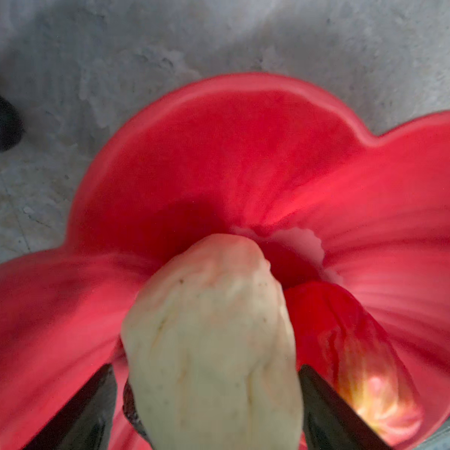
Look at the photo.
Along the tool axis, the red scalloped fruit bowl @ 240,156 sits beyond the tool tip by 22 mm.
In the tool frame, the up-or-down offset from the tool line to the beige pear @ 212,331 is 28 mm up.
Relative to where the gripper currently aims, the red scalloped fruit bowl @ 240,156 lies 11 mm right and 71 mm up.
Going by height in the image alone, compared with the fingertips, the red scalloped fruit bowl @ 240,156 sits higher.
